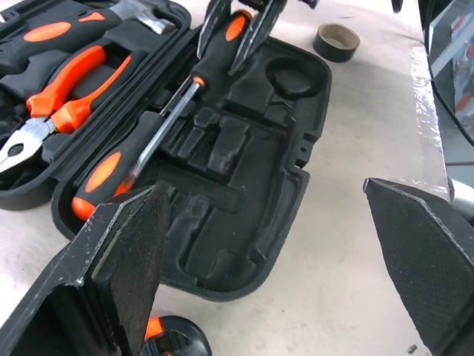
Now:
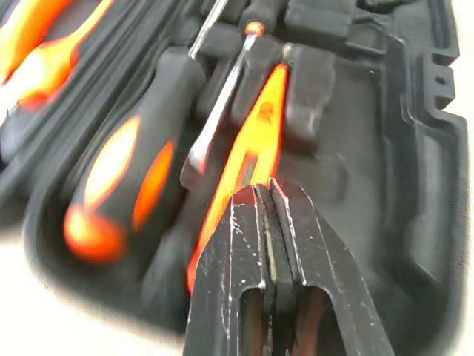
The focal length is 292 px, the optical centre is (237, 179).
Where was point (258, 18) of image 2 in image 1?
[208, 95]
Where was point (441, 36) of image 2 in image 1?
[317, 122]
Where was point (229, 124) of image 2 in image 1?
[177, 160]
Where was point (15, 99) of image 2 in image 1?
[52, 131]
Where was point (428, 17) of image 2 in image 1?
[315, 107]
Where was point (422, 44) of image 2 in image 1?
[306, 124]
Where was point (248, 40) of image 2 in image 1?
[199, 108]
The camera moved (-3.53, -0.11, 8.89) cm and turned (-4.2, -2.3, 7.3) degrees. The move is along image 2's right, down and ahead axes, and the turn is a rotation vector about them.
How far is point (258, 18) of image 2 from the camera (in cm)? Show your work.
In image 1: (208, 95)
Lens distortion: small
Without the rotation = (208, 95) rotated by (4.2, 2.3, -7.3) degrees = (207, 75)
Disparity in y = 75 − 18 = 57 px
Pixels from centre = 75 − 179 = -104 px
Depth = (focal length × move down − pixels from centre × move ahead) ÷ disparity = (292 × (-0.11) − (-104) × 8.89) ÷ 57 = (-32.12 − (-924.56)) ÷ 57 = 892.44 ÷ 57 = 15.7 cm
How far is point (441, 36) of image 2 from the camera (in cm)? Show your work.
In image 1: (317, 122)
Lens distortion: small
Without the rotation = (317, 122) rotated by (4.2, 2.3, -7.3) degrees = (322, 88)
Disparity in x = 322 − 441 = -119 px
Pixels from centre = 322 − 237 = 85 px
Depth = (focal length × move right − pixels from centre × move ahead) ÷ disparity = (292 × (-3.53) − 85 × 8.89) ÷ (-119) = (-1030.76 − 755.65) ÷ (-119) = -1786.41 ÷ (-119) = 15.0 cm
